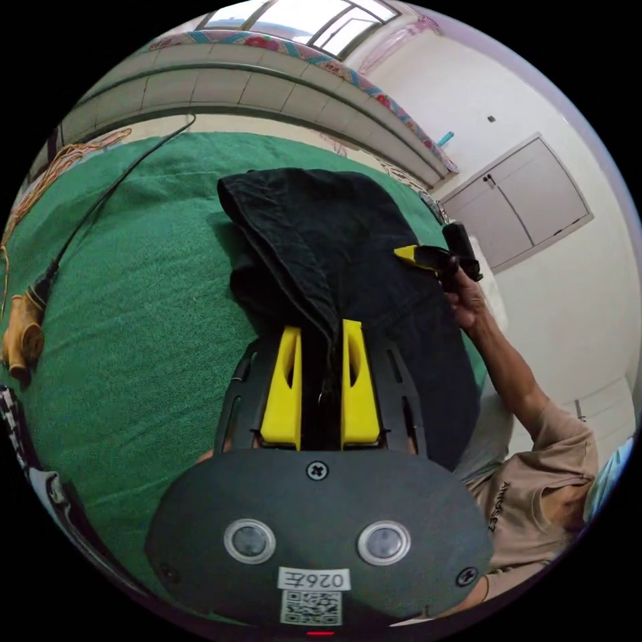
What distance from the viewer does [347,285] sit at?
20.5 centimetres

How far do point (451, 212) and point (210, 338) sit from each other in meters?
2.651

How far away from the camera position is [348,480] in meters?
0.044

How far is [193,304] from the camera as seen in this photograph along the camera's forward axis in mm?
130

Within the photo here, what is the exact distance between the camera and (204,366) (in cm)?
12.3

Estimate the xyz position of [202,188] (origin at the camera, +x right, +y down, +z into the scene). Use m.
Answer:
(-0.153, -0.173, 0.168)

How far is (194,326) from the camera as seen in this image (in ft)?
0.414

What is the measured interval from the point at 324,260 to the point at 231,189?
12.3cm

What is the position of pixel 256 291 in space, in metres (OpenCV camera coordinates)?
(-0.056, -0.029, 0.147)

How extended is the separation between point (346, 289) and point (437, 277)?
168mm

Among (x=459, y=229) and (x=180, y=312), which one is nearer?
(x=180, y=312)

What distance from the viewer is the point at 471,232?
1.634 metres

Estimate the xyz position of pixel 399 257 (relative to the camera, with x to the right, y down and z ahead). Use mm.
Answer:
(110, -102, 254)

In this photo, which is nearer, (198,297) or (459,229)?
(198,297)

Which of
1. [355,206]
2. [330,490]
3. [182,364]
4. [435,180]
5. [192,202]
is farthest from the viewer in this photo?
[435,180]

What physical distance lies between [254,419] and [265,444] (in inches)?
0.42

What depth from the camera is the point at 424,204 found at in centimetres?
61.4

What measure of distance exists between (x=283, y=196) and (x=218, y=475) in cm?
23.4

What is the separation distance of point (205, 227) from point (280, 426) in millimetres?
198

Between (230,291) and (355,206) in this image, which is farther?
(355,206)

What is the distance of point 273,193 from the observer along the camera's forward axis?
0.169 m

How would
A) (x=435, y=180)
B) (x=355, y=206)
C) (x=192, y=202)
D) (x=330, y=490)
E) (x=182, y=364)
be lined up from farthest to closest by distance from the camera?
(x=435, y=180) > (x=355, y=206) > (x=192, y=202) > (x=182, y=364) > (x=330, y=490)

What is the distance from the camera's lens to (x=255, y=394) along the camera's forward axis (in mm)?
75
